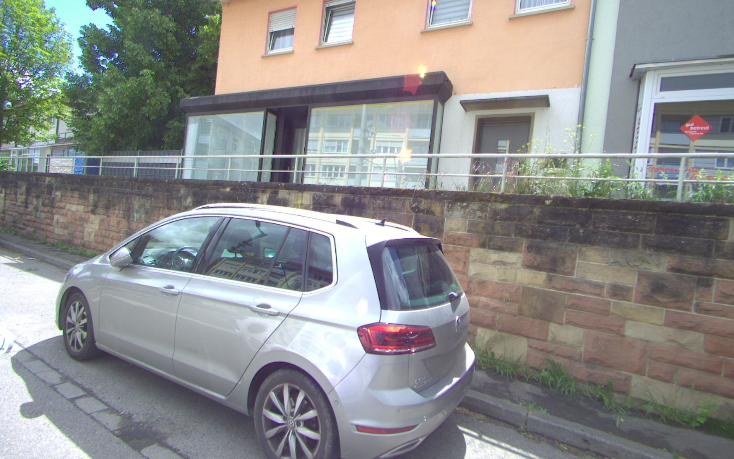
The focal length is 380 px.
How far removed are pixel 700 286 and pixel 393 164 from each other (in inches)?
271

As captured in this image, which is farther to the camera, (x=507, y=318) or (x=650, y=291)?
(x=507, y=318)

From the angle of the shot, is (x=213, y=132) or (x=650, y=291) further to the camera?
(x=213, y=132)

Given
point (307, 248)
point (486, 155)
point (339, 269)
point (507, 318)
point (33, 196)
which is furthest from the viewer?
point (33, 196)

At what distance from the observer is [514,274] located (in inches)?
159

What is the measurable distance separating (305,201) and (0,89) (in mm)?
19187

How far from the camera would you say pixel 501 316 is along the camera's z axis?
4.10 meters

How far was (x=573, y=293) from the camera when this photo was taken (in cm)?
374

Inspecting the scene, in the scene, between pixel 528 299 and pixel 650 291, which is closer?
pixel 650 291

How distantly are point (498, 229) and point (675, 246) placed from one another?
152cm

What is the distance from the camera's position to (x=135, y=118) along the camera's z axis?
12.7 meters

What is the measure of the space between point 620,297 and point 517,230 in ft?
3.61

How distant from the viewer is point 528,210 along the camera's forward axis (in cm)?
398

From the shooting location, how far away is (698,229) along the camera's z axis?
10.8 ft

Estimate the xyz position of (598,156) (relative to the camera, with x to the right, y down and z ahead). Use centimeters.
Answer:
(230, -80, 378)

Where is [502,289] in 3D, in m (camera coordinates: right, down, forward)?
(1.43, 0.52, 4.06)

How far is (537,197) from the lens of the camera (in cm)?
424

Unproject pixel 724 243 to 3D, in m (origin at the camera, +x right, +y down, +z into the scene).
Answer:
(3.01, 0.03, 3.19)

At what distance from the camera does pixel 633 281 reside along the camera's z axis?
3.51 metres

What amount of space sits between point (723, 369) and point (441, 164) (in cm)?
620

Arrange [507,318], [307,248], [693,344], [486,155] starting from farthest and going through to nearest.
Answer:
1. [486,155]
2. [507,318]
3. [693,344]
4. [307,248]

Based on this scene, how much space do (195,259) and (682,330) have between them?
4132 millimetres

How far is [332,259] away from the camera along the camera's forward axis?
2354 mm
